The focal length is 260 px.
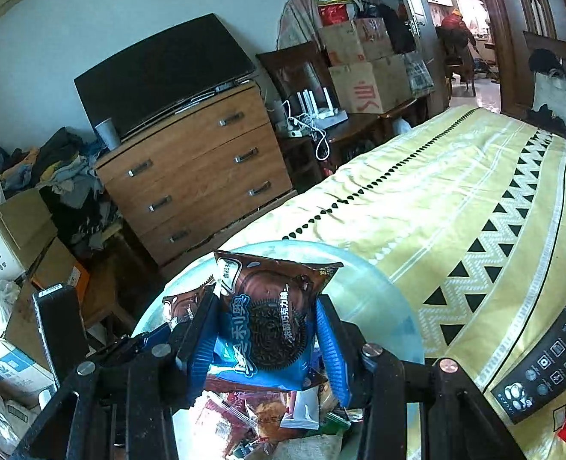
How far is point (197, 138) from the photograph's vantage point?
986 millimetres

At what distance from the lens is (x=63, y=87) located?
0.844 meters

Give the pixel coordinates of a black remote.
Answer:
(549, 364)

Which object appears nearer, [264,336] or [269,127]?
[264,336]

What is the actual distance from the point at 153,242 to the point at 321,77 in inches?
53.62

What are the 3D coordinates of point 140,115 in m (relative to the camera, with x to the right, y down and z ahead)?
(-0.633, -0.524, 0.979)

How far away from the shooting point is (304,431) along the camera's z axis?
0.757 ft

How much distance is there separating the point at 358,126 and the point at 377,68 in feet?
1.277

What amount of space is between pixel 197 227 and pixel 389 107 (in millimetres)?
1282

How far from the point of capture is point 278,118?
4.407 ft

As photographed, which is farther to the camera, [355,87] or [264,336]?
[355,87]

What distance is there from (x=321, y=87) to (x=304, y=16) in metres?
0.549

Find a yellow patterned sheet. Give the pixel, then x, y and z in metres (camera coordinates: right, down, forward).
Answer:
(459,188), at (0.425, -0.100, 0.521)

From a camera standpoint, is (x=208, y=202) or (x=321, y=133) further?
(x=321, y=133)

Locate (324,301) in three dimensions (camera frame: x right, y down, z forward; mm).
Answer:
(19, 32, 115)

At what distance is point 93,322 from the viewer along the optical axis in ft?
2.253

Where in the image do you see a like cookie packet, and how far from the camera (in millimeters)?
[267,326], 109 millimeters

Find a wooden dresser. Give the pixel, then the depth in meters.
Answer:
(199, 162), 1.032 meters

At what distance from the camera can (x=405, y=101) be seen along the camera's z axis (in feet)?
4.724

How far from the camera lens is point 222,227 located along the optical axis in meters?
1.204

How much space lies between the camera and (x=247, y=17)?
3.867ft
